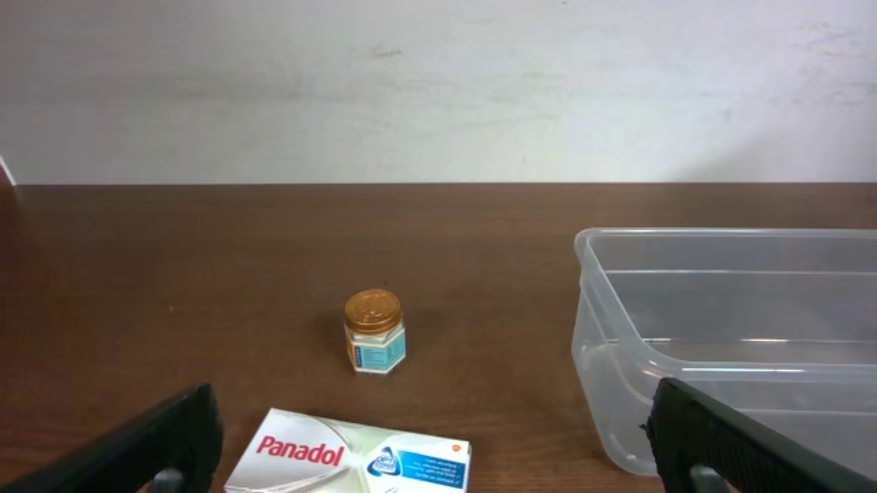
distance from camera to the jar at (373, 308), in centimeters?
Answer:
About 30.9 cm.
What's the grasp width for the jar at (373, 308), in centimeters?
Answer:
About 4.1 cm.
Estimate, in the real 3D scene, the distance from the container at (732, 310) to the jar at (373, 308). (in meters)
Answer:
About 0.284 m.
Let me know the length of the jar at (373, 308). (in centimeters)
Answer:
About 6.0 cm.
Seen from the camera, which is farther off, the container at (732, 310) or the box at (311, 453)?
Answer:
The container.
